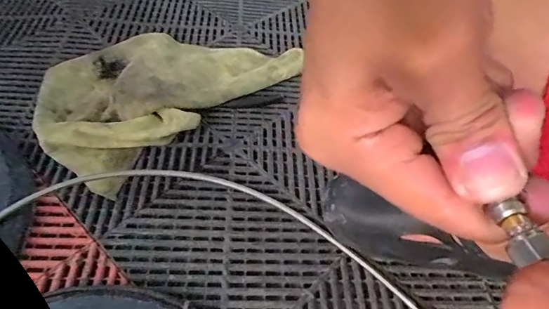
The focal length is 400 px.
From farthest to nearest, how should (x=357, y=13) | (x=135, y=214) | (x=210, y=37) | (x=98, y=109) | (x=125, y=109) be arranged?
1. (x=210, y=37)
2. (x=98, y=109)
3. (x=125, y=109)
4. (x=135, y=214)
5. (x=357, y=13)

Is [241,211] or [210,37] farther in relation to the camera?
[210,37]

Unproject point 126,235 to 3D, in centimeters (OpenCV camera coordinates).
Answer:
(-16.1, 8.8, 43.3)

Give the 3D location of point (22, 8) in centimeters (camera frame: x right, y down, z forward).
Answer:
(-42.5, -24.6, 67.1)

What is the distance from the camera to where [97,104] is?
55.2 cm

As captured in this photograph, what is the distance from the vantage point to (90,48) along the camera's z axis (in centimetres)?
65.9

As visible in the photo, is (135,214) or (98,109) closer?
(135,214)

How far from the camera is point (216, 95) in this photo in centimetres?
56.2

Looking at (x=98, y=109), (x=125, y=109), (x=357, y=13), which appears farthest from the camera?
(x=98, y=109)

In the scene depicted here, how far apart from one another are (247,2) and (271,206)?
47.4 cm

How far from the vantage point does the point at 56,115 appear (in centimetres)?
52.4

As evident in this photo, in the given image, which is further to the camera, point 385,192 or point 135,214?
point 135,214

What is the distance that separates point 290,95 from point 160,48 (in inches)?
8.48

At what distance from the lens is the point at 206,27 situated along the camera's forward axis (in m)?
0.705

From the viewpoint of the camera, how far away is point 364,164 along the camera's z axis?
4.87 inches

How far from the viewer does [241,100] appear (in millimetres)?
577

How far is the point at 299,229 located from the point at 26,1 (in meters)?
0.598

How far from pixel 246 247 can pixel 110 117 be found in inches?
9.54

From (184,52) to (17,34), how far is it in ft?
0.882

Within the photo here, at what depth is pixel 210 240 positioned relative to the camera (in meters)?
0.440

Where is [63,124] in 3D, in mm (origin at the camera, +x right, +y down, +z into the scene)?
(-256, -36, 482)

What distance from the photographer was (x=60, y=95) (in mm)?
548

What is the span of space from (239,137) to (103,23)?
0.346 meters
